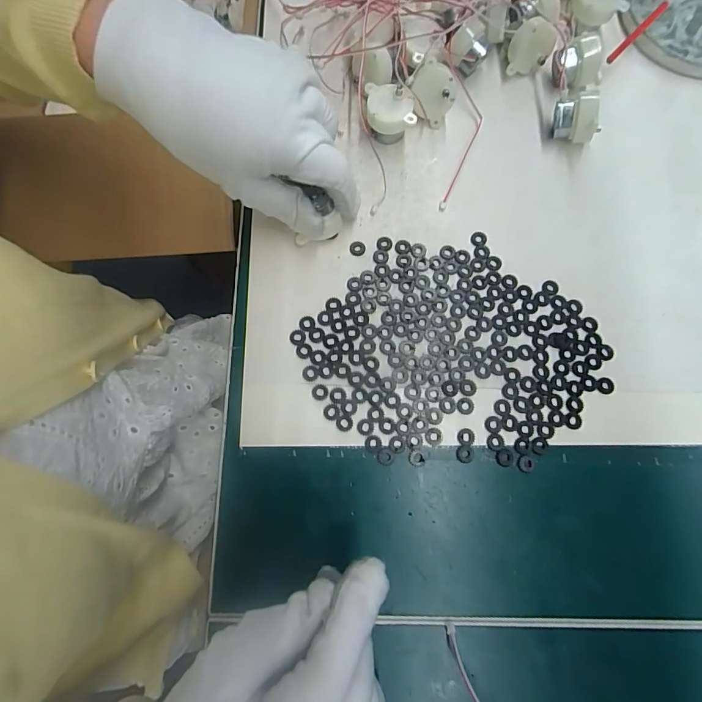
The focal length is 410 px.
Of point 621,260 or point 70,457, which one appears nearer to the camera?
point 70,457

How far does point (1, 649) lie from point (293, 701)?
119 millimetres

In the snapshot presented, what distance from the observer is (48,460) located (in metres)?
0.20

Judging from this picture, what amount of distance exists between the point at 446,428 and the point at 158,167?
349 mm

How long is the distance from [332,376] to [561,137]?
24.0cm

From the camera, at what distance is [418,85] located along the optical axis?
0.28 meters

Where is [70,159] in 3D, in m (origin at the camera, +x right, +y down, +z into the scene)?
(-0.263, -0.179, 0.381)

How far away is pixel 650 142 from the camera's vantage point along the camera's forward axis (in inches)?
11.78

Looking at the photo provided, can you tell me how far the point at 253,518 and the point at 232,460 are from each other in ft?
0.12

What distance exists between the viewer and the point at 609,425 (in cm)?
25.3

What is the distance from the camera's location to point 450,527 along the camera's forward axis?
0.24 metres

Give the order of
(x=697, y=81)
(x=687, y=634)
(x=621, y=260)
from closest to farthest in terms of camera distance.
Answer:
(x=687, y=634) < (x=621, y=260) < (x=697, y=81)

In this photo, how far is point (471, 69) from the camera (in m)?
0.30

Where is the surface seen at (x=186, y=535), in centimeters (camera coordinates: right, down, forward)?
(-13.8, 15.5, 34.0)

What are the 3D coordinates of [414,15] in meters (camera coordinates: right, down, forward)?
(0.045, -0.240, 0.292)

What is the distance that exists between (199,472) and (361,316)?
0.21 metres

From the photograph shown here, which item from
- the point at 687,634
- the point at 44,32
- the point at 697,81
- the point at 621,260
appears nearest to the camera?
the point at 44,32

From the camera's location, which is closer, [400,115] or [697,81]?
[400,115]

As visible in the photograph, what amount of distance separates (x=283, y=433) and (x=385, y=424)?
2.52 inches

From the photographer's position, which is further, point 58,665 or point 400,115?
point 400,115

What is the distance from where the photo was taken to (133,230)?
1.273ft

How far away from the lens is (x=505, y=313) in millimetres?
270

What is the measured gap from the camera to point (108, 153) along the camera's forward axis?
0.38 metres
